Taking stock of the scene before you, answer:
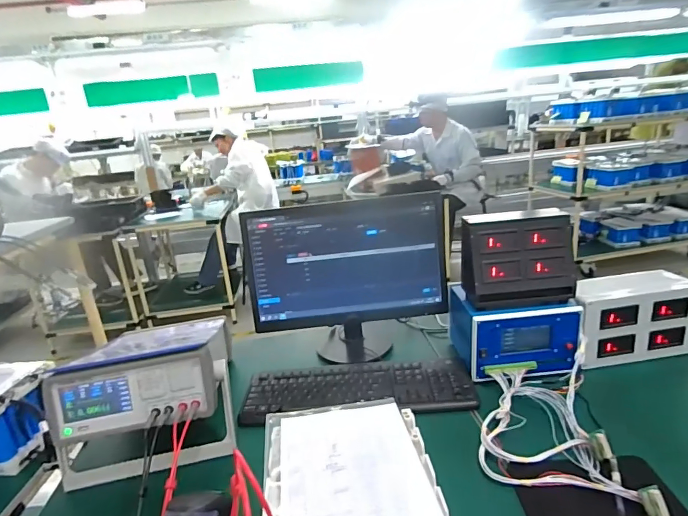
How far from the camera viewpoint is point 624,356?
0.83 meters

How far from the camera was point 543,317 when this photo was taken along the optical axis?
78.9 centimetres

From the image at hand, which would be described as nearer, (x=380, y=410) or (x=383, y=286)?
(x=380, y=410)

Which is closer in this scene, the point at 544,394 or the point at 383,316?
the point at 544,394

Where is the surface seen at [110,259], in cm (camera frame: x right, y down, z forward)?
(-143.5, 1.1, 257.2)

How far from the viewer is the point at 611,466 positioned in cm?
59.0

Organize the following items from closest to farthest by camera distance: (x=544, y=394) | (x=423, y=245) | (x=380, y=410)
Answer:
(x=380, y=410)
(x=544, y=394)
(x=423, y=245)

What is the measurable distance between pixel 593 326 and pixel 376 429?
0.53 m

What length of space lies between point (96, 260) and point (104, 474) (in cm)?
220.0

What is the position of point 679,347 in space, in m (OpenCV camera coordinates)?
(0.658, 0.175, 0.819)

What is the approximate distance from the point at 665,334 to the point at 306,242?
0.74 m

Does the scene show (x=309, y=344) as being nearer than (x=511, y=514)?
No

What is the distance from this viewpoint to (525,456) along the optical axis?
0.63m

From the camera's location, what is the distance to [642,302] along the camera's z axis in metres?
0.79

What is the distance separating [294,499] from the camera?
16.32 inches

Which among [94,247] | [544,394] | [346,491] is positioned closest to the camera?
[346,491]

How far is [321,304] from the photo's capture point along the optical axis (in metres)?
0.94

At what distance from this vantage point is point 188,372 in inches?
25.36

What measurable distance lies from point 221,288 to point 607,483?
249.6cm

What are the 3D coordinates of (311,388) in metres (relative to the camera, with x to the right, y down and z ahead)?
(-0.063, 0.253, 0.809)

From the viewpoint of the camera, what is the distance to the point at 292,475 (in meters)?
0.44

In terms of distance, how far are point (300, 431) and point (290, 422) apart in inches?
0.87

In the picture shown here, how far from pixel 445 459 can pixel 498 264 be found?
351 mm
